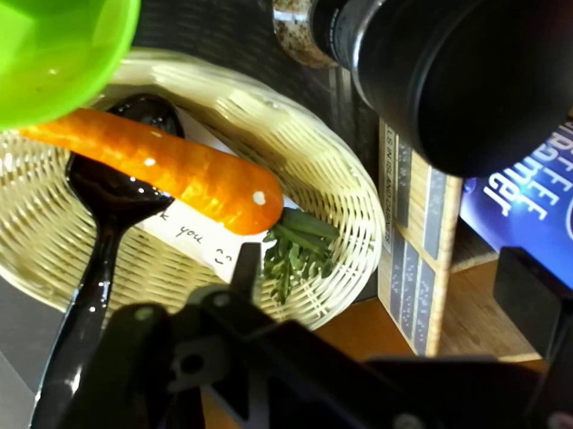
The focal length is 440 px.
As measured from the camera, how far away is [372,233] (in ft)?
0.921

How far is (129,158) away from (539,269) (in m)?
0.171

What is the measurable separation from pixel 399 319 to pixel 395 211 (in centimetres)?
10.0

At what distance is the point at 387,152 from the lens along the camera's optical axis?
0.288 metres

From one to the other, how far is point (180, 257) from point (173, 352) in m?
0.198

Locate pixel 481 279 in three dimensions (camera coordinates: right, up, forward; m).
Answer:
(0.167, -0.056, 0.369)

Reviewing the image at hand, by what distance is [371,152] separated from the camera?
0.310 metres

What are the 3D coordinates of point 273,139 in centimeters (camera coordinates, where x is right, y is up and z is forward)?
(-0.7, 4.2, 24.3)

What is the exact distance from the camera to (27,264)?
227 millimetres

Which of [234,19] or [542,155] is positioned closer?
[542,155]

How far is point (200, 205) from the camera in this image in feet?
0.744

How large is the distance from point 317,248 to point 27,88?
18.1 centimetres

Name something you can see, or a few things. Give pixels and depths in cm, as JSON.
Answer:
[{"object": "wooden organizer", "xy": [437, 257], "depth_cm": 26.3}, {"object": "orange carrot", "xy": [175, 173], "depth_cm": 21.3}, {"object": "black spoon", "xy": [106, 238], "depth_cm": 24.4}, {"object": "wicker basket", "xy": [157, 274], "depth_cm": 28.7}, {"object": "black-capped grinder", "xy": [491, 89], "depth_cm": 12.7}]

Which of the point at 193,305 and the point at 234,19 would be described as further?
the point at 234,19

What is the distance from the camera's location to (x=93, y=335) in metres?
0.243

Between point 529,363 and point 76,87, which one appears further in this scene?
point 529,363

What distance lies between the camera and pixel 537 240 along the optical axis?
188mm

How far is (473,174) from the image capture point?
0.143 m
